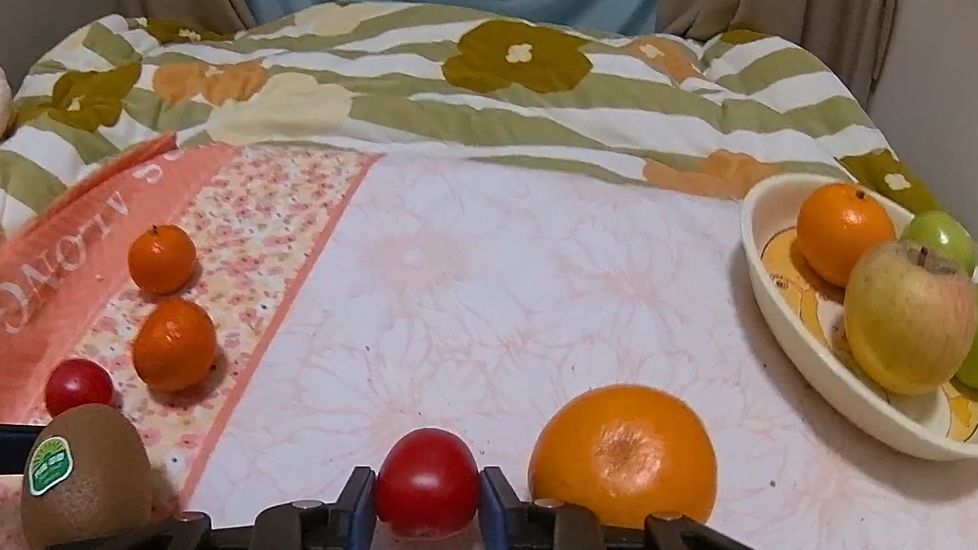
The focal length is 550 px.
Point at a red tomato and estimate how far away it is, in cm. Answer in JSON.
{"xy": [426, 492], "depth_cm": 12.9}
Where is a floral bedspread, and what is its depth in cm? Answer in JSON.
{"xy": [487, 283], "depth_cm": 25.0}
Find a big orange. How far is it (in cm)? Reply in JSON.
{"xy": [625, 453], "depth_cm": 14.0}
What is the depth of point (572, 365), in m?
0.215
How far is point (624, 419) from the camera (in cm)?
14.7
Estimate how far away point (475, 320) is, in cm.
23.5
